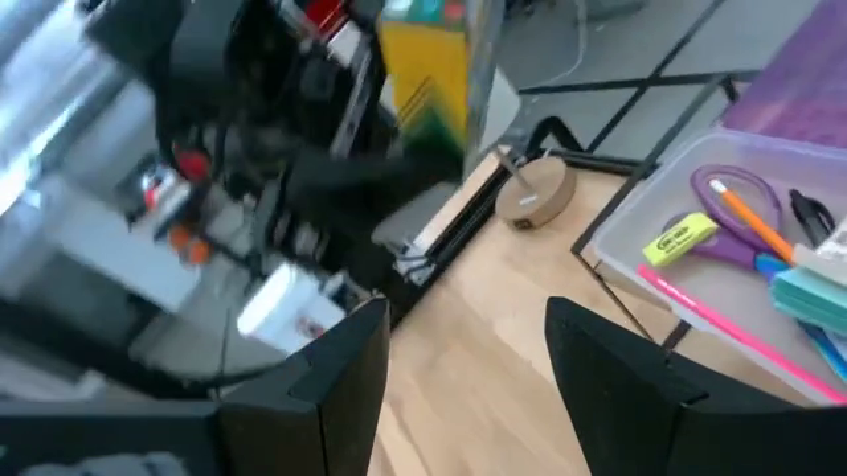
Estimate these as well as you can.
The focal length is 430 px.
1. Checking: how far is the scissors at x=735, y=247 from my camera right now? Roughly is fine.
approximately 28 centimeters
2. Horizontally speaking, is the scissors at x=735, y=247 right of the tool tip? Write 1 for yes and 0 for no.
1
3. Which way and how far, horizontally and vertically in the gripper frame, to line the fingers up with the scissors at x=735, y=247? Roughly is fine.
20 centimeters to the right / 5 centimeters down
